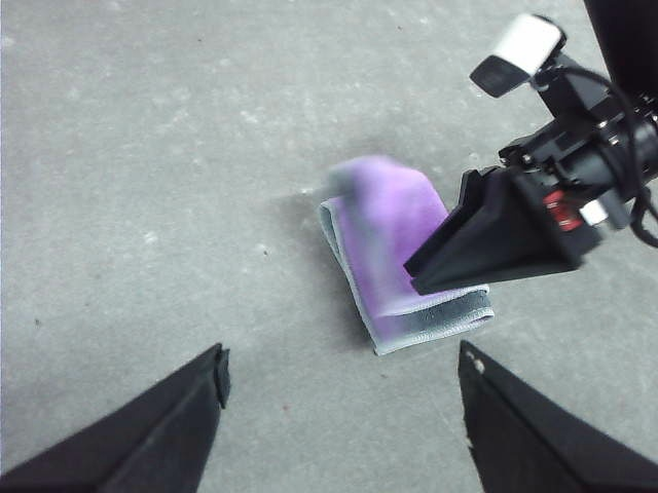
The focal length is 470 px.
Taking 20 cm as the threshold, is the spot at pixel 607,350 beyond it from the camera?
yep
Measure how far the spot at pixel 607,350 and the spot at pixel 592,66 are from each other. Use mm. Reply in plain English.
A string stretched from the spot at pixel 607,350 to the spot at pixel 592,66 would measure 395 mm.
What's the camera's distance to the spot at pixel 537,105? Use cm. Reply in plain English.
Measured from the camera, the spot at pixel 537,105 is 51.9 cm away.
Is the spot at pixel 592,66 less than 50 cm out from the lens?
nope
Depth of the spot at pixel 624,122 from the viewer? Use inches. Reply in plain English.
Relative to the camera, the spot at pixel 624,122 sits at a depth of 9.1 in.
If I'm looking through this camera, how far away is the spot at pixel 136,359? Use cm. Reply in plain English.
Looking through the camera, the spot at pixel 136,359 is about 28.7 cm away.
